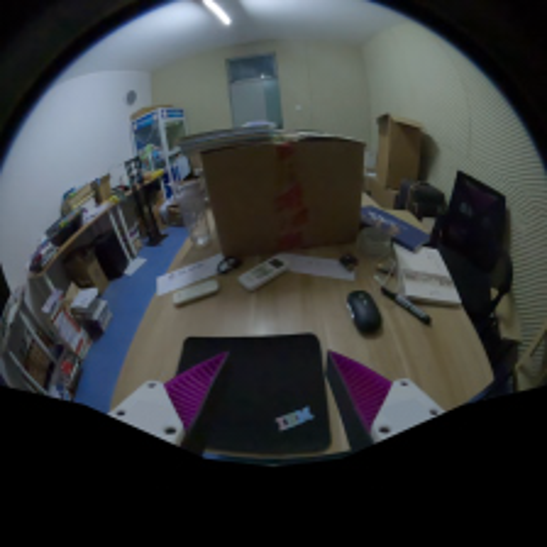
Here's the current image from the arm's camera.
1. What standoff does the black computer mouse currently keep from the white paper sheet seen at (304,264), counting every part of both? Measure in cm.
8.5 cm.
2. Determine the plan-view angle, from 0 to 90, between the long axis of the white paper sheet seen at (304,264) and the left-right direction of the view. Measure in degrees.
19°.
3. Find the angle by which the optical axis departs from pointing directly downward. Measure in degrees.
52°.
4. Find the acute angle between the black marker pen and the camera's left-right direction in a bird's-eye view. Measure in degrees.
55°.
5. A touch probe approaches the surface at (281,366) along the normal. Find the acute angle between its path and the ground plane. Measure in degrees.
88°.
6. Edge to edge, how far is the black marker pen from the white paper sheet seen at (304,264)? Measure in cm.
7.8 cm.
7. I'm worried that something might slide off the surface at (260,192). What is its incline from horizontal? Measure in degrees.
90°.
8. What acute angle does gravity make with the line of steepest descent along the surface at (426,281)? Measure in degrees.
89°.
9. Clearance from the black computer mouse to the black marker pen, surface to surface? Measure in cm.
6.1 cm.
